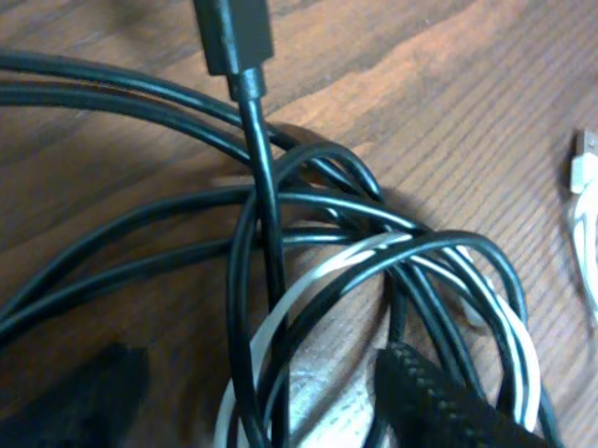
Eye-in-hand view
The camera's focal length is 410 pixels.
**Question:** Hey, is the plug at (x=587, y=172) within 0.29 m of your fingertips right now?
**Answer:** yes

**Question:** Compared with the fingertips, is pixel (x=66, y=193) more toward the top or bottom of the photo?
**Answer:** top

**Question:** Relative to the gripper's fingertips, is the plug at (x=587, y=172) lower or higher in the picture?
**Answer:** higher

